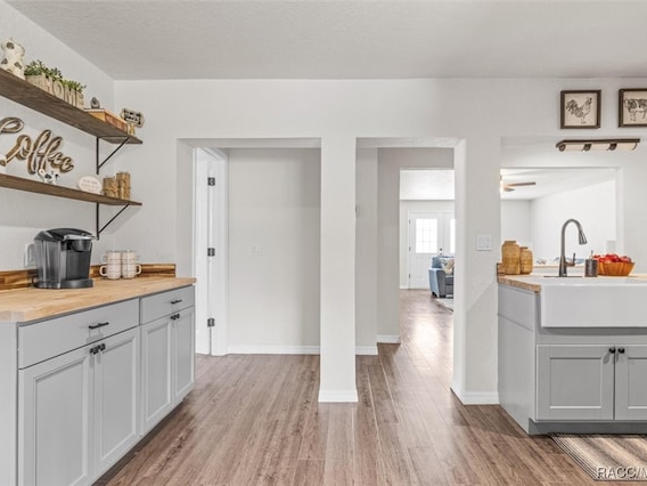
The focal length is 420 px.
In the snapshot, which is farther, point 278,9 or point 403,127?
point 403,127

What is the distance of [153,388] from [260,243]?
2.16 meters

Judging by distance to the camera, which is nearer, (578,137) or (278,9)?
(278,9)

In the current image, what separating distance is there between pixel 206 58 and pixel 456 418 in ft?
9.49

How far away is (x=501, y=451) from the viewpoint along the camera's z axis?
2.33 metres

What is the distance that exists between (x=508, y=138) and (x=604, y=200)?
570cm

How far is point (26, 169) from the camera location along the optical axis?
7.26 ft

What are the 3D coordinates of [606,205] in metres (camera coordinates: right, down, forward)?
(4.99, -0.65, 7.42)

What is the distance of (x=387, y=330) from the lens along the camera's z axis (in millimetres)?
4947

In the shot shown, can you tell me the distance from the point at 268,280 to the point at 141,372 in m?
2.16

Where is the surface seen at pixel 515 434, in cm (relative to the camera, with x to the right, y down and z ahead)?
(116, 116, 254)

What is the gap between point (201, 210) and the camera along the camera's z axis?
13.9ft

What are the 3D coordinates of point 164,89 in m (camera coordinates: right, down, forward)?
(-1.18, -1.14, 3.07)

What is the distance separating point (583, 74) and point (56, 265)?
3.58 m

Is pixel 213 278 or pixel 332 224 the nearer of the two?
pixel 332 224

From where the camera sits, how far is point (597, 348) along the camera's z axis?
2453 mm

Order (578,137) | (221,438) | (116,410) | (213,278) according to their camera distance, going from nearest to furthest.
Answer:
(116,410) < (221,438) < (578,137) < (213,278)

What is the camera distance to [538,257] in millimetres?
10309

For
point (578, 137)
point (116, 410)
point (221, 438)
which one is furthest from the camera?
point (578, 137)

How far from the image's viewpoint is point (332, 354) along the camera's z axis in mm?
3074

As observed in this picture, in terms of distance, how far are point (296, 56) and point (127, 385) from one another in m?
2.18

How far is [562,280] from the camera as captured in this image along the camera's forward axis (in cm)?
299

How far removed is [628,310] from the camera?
7.88 ft
